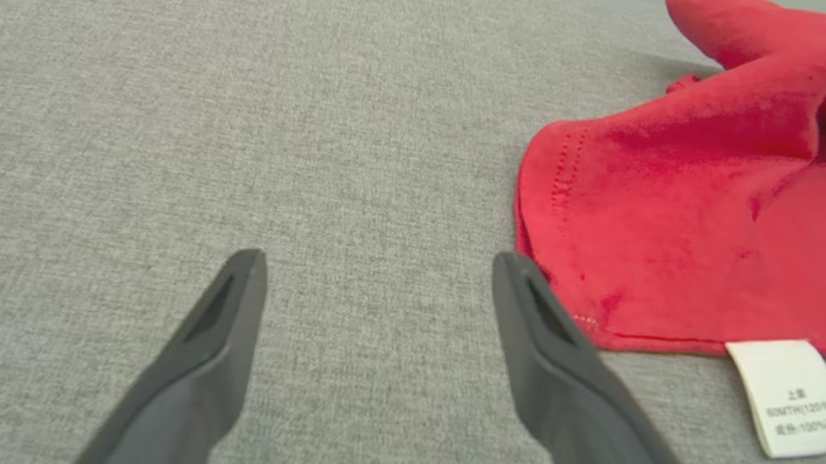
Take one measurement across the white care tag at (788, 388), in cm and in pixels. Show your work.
Actual span ~ 3.1 cm
Edge pixels: (772, 342), (811, 454)
Apparent span = sqrt((811 - 772)**2 + (454 - 342)**2) = 119 px
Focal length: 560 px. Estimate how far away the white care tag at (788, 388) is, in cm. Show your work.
Depth = focal length * actual span / apparent span = 560 * 3.1 / 119 = 14.6 cm
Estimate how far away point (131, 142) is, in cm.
18.3
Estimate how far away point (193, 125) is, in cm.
19.2
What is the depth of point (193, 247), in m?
0.159
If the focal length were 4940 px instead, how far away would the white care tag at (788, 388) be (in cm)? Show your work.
Depth = focal length * actual span / apparent span = 4940 * 3.1 / 119 = 128.7 cm
